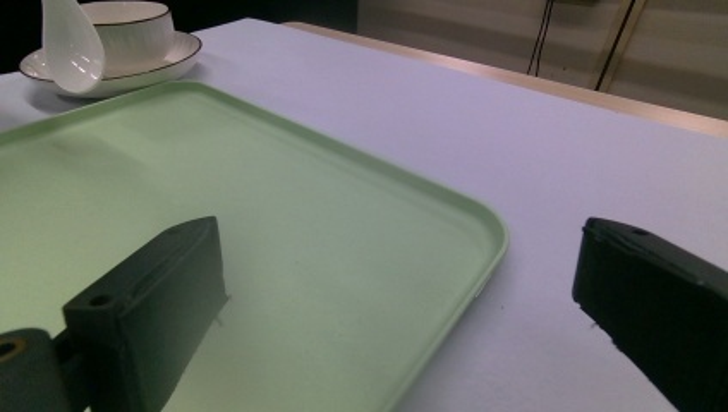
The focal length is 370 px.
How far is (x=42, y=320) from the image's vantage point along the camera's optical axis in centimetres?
18.1

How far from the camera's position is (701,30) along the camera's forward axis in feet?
3.528

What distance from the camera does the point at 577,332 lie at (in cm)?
17.5

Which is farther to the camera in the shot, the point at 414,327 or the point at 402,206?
the point at 402,206

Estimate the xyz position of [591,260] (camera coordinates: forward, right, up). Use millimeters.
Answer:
(79, 49, -12)

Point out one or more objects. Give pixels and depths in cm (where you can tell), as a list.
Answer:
- white bowl [129,21]
- spoon [69,43]: 30.3 cm
- tray [301,213]: 24.0 cm

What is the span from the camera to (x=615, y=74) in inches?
49.19

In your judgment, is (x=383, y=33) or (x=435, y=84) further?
(x=383, y=33)

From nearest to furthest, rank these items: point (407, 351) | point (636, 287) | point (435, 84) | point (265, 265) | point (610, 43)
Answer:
point (636, 287)
point (407, 351)
point (265, 265)
point (435, 84)
point (610, 43)

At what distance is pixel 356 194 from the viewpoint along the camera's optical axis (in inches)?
10.03

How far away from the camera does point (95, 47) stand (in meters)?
0.304

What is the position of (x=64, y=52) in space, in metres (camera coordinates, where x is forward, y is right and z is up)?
(0.306, -0.247, 0.127)

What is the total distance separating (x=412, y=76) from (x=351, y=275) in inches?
11.92

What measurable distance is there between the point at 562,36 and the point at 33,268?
4.933 feet

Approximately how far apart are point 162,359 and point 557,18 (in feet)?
5.006

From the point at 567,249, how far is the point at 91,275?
0.878ft

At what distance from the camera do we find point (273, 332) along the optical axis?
0.175m

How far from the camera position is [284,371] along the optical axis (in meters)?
0.161
